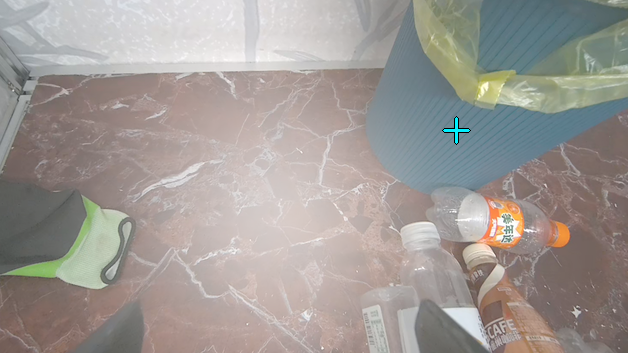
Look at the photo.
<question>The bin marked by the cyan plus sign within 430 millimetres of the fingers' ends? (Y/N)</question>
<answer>Y.</answer>
